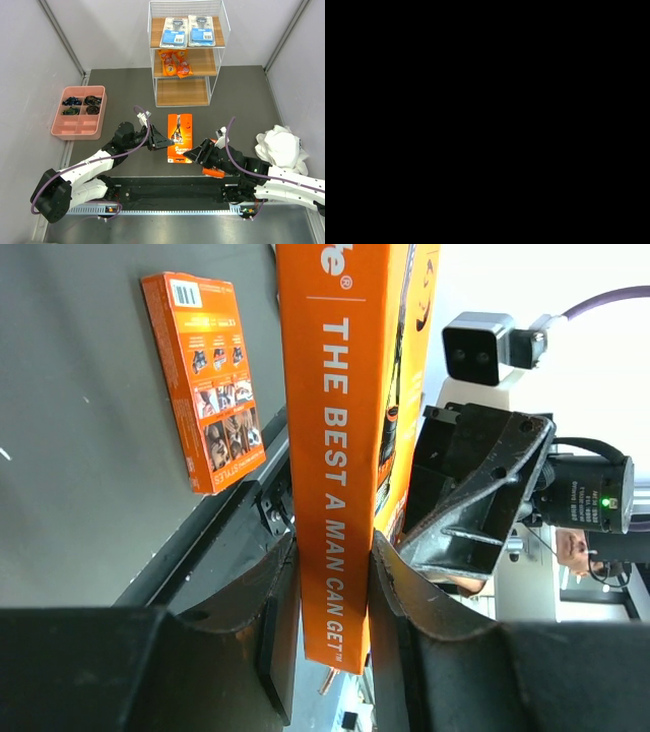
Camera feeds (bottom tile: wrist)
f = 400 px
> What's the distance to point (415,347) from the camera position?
13.8 centimeters
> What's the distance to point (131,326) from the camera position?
28.8 centimeters
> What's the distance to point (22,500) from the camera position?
21.5 centimeters
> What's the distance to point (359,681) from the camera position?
81.0 centimeters
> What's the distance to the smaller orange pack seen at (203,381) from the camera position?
32.8 centimeters
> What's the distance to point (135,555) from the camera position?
28.9 centimeters
